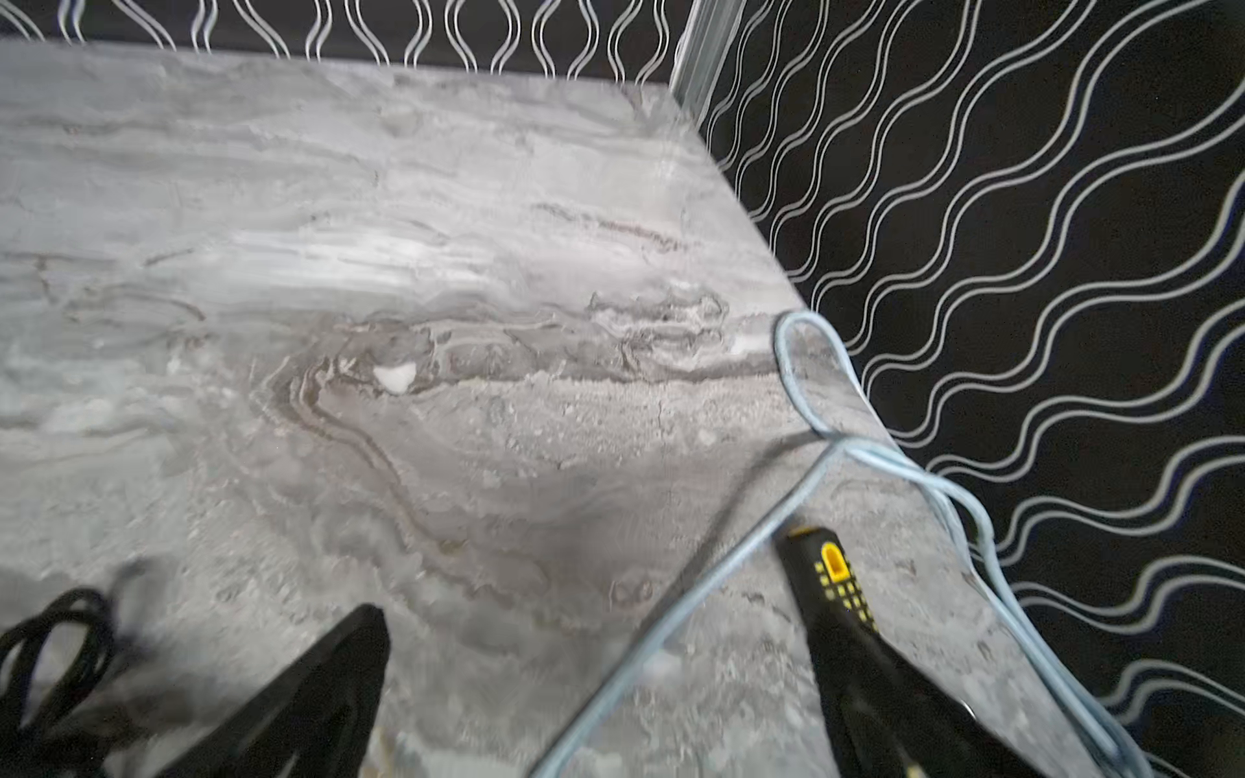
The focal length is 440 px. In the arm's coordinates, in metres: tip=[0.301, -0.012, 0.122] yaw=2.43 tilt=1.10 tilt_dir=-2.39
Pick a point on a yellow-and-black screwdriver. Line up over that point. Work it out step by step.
Yellow-and-black screwdriver: pixel (832, 572)
Going straight down, the gripper lands at: (549, 670)
Gap right in the image ≈ 0.129 m
Gap up in the image ≈ 0.039 m
Image right, in the arm's axes = (cos(yaw), sin(yaw)) = (cos(2.43), sin(2.43)) = (-0.757, 0.653)
Image up, in the arm's axes = (-sin(yaw), cos(yaw)) = (-0.653, -0.757)
Move = gap right × image right + gap up × image up = 0.129 × (-0.757, 0.653) + 0.039 × (-0.653, -0.757) = (-0.123, 0.055) m
Goal = tip + move = (0.301, -0.012) + (-0.123, 0.055) = (0.178, 0.043) m
Distance to move = √((-0.123)² + 0.055²) = 0.135 m
Lined up before the move (within 0.02 m)? 0.135 ≥ 0.02, so no
